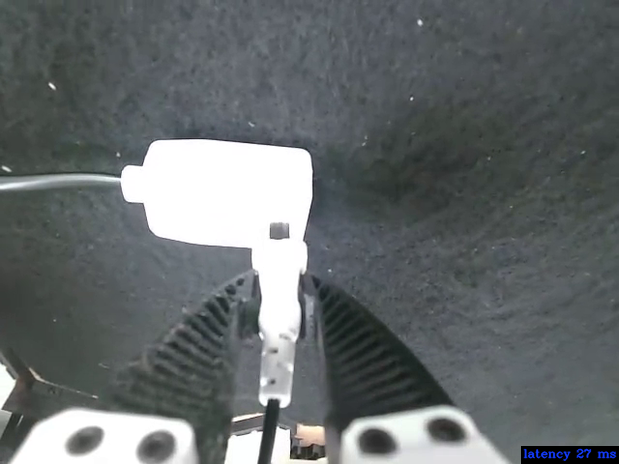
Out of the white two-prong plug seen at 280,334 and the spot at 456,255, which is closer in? the white two-prong plug seen at 280,334
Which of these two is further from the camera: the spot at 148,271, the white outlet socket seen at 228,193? the spot at 148,271
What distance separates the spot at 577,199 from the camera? about 142 mm
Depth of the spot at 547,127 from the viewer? about 126 mm
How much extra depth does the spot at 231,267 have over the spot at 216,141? about 37 mm
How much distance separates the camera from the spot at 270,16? about 112 mm
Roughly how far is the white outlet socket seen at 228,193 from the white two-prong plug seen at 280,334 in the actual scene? about 45 mm
